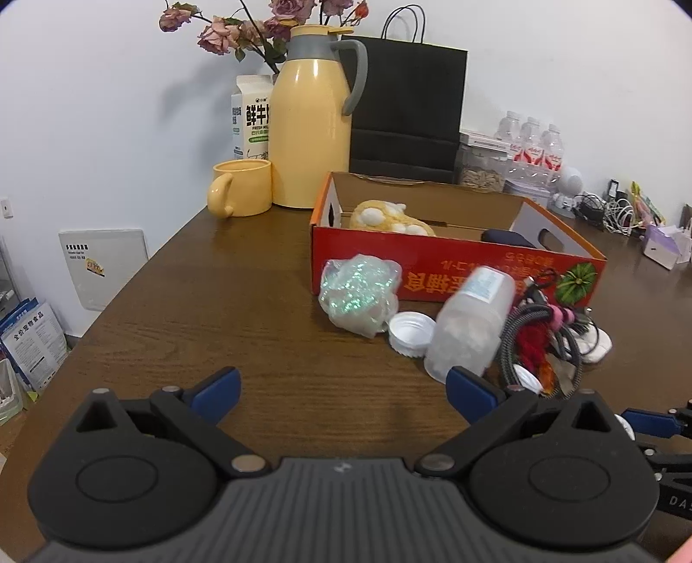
Of the point at (382, 438) and the point at (278, 211), the more remote from the camera is the point at (278, 211).
The point at (294, 296) is at a depth of 30.8 centimetres.
distance from the point at (294, 296) to the point at (557, 138) is roughly 75.8 centimetres
